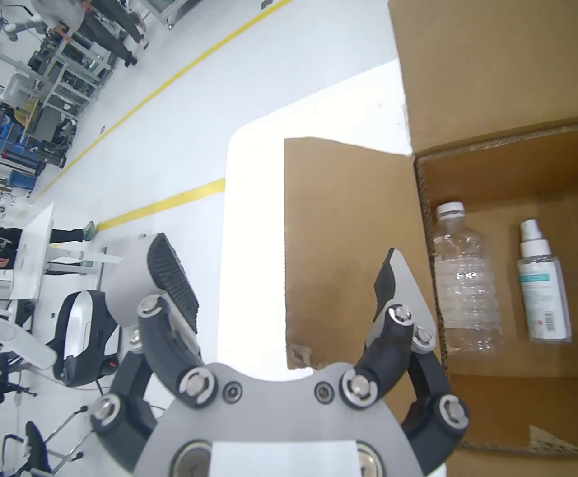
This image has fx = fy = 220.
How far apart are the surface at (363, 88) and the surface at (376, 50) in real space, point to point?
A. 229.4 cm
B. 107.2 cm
B.
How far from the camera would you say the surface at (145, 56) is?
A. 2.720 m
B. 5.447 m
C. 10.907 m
A.
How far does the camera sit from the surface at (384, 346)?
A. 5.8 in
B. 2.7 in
B.
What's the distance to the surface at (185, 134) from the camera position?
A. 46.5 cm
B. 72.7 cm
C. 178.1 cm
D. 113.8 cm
C.
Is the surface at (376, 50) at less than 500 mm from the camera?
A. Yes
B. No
B.
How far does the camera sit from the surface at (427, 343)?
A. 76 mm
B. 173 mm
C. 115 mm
A.
